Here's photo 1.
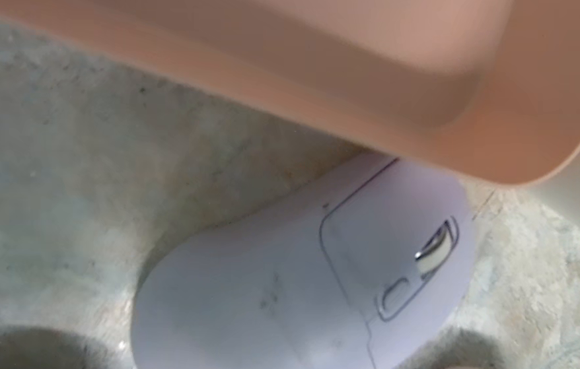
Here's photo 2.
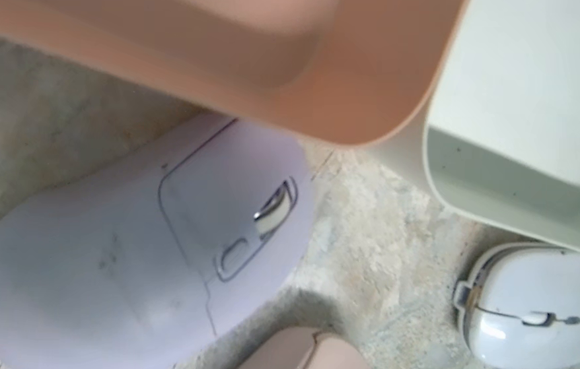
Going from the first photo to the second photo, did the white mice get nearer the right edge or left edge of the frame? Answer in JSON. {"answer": "left edge"}
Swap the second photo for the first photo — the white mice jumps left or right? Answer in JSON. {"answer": "right"}
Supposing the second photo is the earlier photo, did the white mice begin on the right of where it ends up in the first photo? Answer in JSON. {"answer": "no"}
